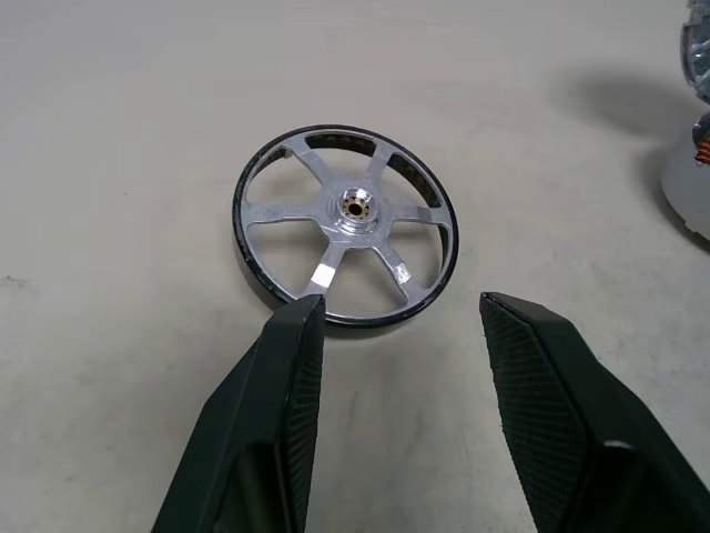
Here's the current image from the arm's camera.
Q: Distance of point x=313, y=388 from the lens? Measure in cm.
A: 8.4 cm
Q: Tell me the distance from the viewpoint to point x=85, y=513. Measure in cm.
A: 10.9 cm
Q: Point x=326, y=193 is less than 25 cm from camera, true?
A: Yes
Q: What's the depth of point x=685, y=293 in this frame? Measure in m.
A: 0.165 m
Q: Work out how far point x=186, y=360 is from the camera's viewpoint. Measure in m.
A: 0.133 m
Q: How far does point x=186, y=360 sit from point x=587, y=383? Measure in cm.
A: 11.1 cm
